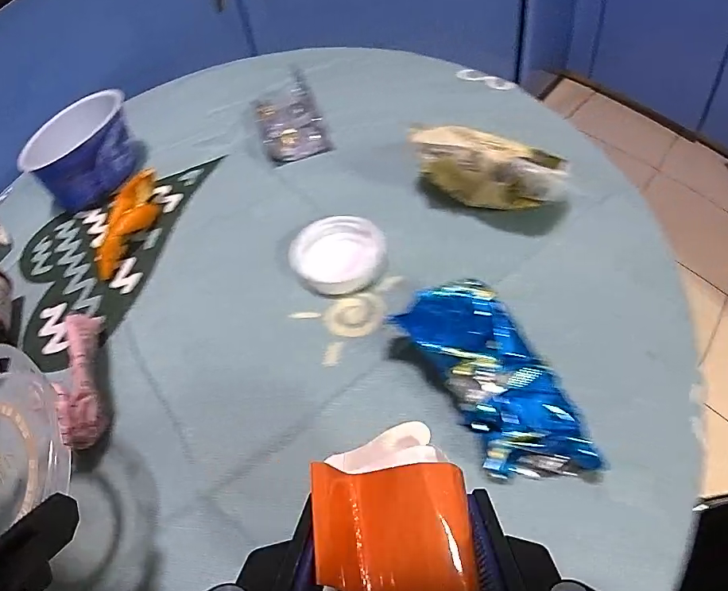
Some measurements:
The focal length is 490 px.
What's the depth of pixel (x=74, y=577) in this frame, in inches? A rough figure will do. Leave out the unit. 6
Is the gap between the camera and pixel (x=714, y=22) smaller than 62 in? Yep
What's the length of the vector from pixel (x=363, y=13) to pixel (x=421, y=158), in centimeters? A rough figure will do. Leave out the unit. 57
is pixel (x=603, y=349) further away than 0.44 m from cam Nope
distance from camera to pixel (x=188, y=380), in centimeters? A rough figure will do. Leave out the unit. 20
